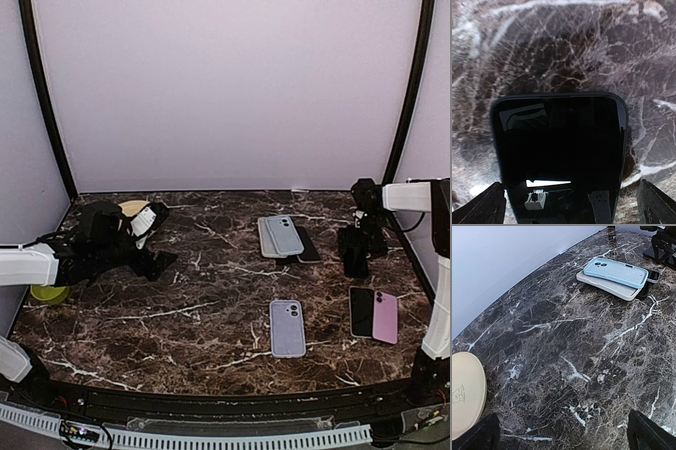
<question>From this vantage point, how far off is the dark white-veined marble table at (659, 56)? Tell me briefly.</question>
<answer>Depth: 7.7cm.</answer>
<question>Say the depth of the surface at (580, 195). Tell me briefly.</question>
<answer>Its depth is about 9.7cm.</answer>
<question>Does the gap between the lens and the surface at (622, 143) exceed 20cm?</question>
<answer>nope</answer>
<question>Now find how far the dark white-veined marble table at (659, 56) is from the surface at (622, 143). Tell me briefly.</question>
<answer>That's roughly 5.6cm.</answer>
